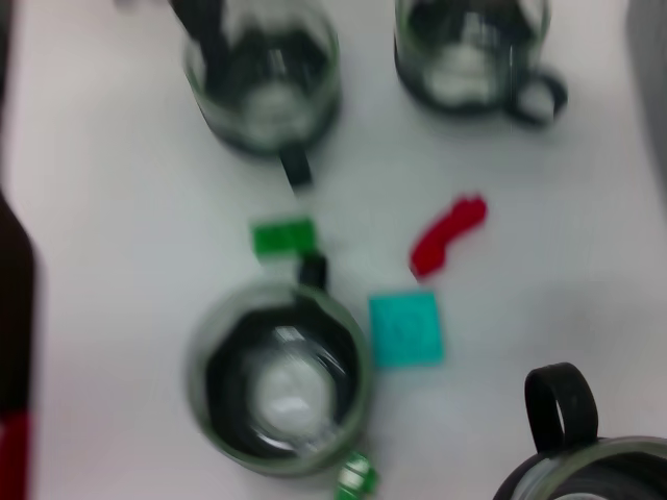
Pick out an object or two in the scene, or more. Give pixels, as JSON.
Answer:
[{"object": "held teacup", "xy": [584, 482]}]

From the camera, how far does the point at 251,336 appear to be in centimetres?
28.4

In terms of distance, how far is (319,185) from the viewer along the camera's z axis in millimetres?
332

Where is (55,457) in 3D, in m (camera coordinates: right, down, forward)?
(-0.129, 0.094, 0.290)

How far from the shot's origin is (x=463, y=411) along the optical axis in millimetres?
285

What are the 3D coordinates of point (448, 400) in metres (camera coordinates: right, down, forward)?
(0.049, 0.067, 0.287)

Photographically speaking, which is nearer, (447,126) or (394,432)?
(394,432)

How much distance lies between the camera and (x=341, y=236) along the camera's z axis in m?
0.32

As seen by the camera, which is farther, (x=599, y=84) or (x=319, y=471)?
(x=599, y=84)

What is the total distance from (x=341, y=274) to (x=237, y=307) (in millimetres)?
61

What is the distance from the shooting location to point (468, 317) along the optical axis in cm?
30.1

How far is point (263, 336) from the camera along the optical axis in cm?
28.8

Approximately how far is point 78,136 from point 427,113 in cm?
19.3

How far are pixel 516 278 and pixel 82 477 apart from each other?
0.22 m

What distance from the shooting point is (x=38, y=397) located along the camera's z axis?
0.30 meters

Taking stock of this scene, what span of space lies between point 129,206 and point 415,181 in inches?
5.94

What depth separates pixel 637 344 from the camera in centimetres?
29.2
